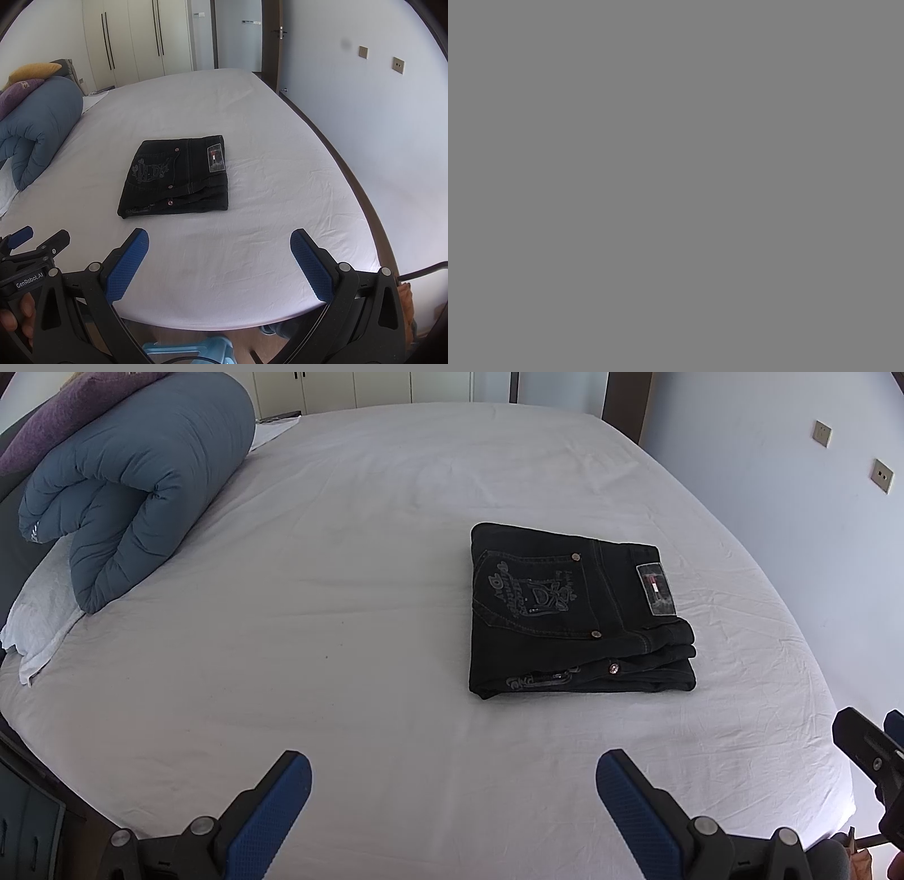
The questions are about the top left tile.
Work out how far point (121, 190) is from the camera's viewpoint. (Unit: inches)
Around 16.2 inches
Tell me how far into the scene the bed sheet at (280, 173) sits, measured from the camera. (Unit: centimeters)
Around 41.1 centimeters
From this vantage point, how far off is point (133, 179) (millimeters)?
Around 386 millimeters
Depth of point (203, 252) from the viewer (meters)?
Around 0.293 meters
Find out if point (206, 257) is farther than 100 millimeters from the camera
Yes
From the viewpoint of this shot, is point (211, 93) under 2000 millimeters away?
Yes
